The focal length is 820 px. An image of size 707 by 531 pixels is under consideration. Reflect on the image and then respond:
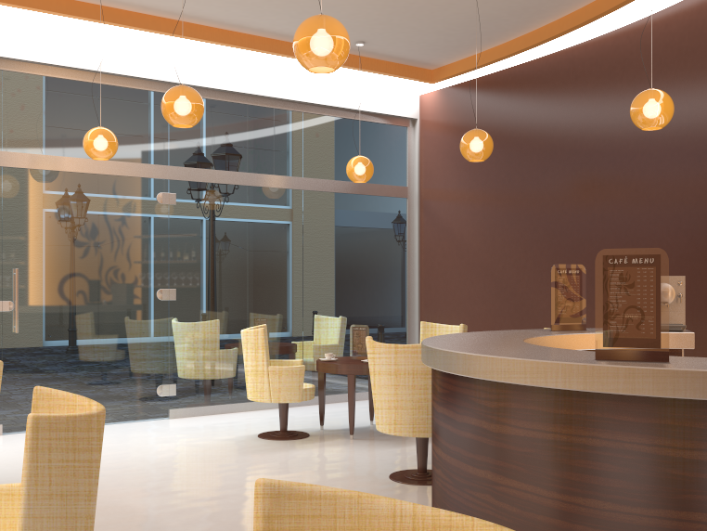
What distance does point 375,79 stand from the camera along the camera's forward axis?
998cm

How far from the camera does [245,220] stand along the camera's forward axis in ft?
29.9

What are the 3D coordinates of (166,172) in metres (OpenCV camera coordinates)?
(-1.95, -0.97, 8.59)

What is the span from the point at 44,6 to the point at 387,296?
5029 millimetres

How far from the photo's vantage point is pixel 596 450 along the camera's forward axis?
2.94 meters

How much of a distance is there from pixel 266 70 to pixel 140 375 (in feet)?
11.8

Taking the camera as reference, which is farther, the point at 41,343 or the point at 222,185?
the point at 222,185

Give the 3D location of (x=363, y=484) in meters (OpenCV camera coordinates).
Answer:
(0.07, 1.52, 5.71)

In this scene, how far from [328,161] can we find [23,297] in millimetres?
3792

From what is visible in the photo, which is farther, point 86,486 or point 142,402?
point 142,402

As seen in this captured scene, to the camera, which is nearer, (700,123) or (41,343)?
(700,123)

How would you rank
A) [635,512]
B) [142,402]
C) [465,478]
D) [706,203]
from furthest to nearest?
[142,402] > [706,203] > [465,478] > [635,512]

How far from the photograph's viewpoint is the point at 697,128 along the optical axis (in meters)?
6.85

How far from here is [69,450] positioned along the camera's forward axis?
239cm

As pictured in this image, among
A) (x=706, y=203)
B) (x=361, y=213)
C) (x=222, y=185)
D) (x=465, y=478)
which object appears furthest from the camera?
(x=361, y=213)

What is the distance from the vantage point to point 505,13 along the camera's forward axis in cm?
797

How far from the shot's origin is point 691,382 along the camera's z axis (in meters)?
2.72

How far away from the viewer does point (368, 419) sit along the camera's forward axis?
854cm

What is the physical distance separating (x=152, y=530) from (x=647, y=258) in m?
3.12

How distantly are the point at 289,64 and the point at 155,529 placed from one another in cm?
601

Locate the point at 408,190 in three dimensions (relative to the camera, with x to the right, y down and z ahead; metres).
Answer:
(0.70, -0.94, 10.43)

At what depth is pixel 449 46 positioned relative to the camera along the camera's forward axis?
9062mm

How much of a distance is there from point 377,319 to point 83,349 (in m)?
3.59
